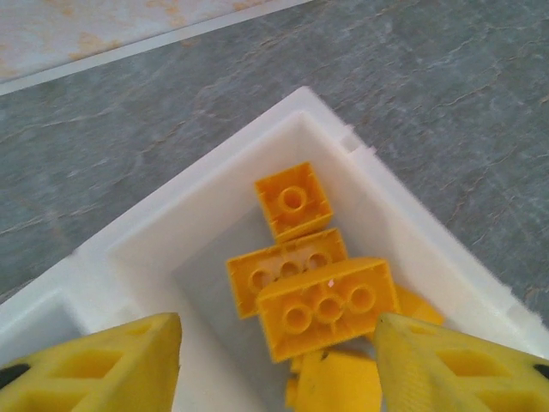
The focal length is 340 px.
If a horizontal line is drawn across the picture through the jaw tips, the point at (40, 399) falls below it.
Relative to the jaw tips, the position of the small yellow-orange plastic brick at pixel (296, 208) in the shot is higher.
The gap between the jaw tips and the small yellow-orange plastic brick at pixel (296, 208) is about 8.9 cm.
